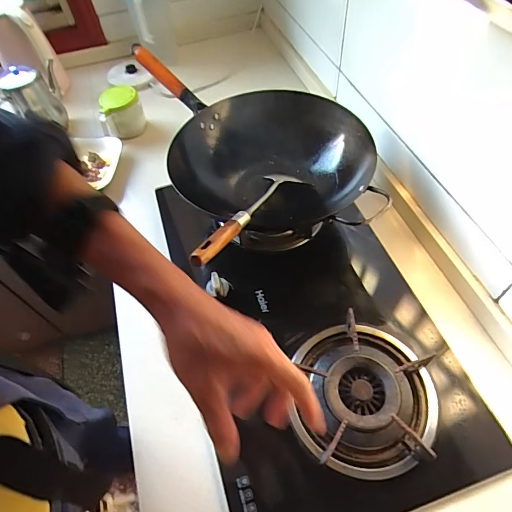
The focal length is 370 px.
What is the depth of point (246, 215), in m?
0.543
